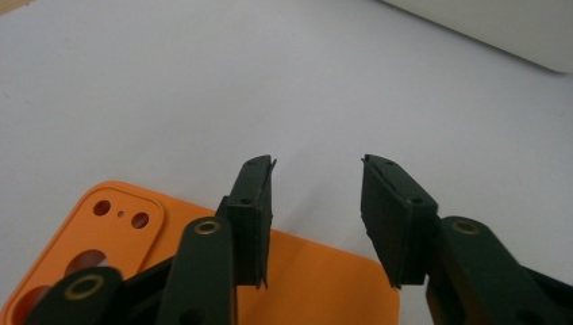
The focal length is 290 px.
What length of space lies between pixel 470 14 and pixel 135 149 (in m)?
0.233

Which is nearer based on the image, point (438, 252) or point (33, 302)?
point (438, 252)

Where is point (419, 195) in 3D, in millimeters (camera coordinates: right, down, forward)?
(35, 9, 76)

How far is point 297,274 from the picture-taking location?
4.88 inches

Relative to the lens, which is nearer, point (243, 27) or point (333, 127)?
point (333, 127)

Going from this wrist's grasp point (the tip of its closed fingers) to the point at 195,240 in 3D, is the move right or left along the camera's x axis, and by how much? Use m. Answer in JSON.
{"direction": "left", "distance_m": 0.030}

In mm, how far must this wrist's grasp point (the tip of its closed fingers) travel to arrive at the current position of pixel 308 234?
41

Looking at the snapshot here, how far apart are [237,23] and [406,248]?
0.205 m

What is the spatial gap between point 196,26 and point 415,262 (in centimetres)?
21.8

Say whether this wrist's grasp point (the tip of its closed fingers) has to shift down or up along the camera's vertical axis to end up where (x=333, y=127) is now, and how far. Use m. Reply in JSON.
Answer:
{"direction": "up", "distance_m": 0.028}

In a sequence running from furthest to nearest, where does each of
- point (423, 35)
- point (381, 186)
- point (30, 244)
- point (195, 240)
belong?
point (423, 35)
point (30, 244)
point (381, 186)
point (195, 240)

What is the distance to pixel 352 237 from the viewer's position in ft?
0.469

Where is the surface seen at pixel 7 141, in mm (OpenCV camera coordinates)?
(-161, -12, 168)

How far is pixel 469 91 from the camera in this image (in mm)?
190

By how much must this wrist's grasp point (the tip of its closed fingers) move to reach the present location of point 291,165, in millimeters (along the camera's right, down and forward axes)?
(-7, -6, 49)

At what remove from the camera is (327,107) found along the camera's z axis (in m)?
0.182

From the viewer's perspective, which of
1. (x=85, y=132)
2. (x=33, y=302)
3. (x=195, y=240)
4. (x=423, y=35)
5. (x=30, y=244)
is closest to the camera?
(x=195, y=240)

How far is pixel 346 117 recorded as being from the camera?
179 mm

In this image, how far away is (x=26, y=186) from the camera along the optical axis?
155 millimetres

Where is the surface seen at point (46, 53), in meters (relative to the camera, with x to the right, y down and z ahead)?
(-0.168, -0.077, 0.204)

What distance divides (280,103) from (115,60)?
12.1 centimetres

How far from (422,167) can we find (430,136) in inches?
0.90

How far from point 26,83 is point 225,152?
145 mm

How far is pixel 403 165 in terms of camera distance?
0.534 ft

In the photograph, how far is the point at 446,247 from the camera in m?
0.066

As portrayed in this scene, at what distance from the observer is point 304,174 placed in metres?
0.160

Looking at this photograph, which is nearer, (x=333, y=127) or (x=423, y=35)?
(x=333, y=127)
